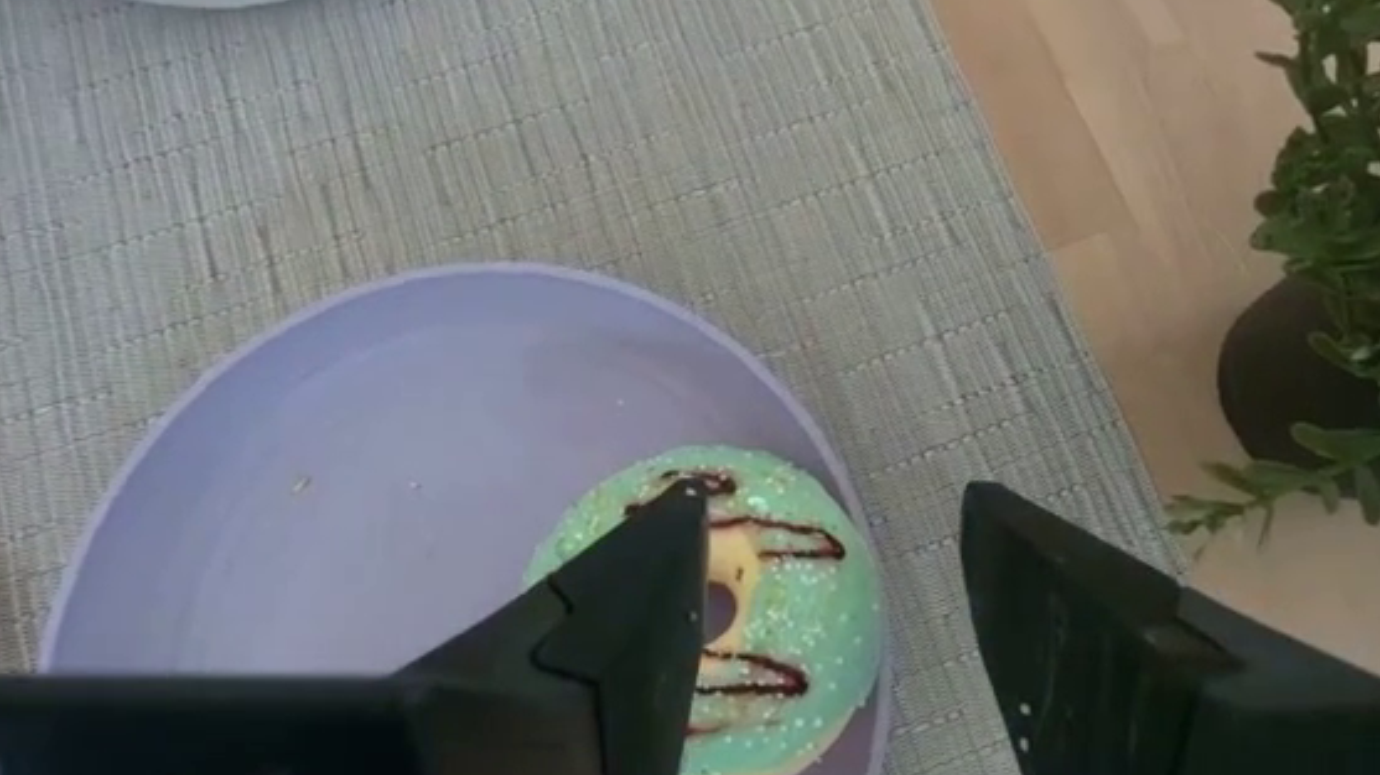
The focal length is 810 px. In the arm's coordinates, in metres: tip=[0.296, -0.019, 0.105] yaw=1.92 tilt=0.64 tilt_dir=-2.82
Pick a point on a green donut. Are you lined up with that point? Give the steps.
Green donut: pixel (746, 620)
Going straight down, the gripper lands at: (800, 584)
Offset right in the image ≈ -0.011 m
Offset up in the image ≈ -0.008 m
Image right, in the arm's axes = (cos(yaw), sin(yaw)) = (cos(1.92), sin(1.92)) = (-0.342, 0.940)
Image up, in the arm's axes = (-sin(yaw), cos(yaw)) = (-0.940, -0.342)
Move = offset right × image right + offset up × image up = -0.011 × (-0.342, 0.940) + (-0.008) × (-0.940, -0.342) = (0.011, -0.008) m
Target = tip + move = (0.296, -0.019) + (0.011, -0.008) = (0.307, -0.027) m
Distance to move = √(0.011² + (-0.008)²) = 0.014 m
Lined up (within 0.02 m)? 0.014 < 0.02, so yes
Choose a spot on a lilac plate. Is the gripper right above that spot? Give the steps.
Lilac plate: pixel (338, 481)
Going straight down, the gripper lands at: (800, 584)
Offset right in the image ≈ -0.124 m
Offset up in the image ≈ 0.029 m
Image right, in the arm's axes = (cos(yaw), sin(yaw)) = (cos(1.92), sin(1.92)) = (-0.342, 0.940)
Image up, in the arm's axes = (-sin(yaw), cos(yaw)) = (-0.940, -0.342)
Move = offset right × image right + offset up × image up = -0.124 × (-0.342, 0.940) + 0.029 × (-0.940, -0.342) = (0.015, -0.126) m
Target = tip + move = (0.296, -0.019) + (0.015, -0.126) = (0.311, -0.145) m
Distance to move = √(0.015² + (-0.126)²) = 0.127 m
Lined up (within 0.02 m)? 0.127 ≥ 0.02, so no
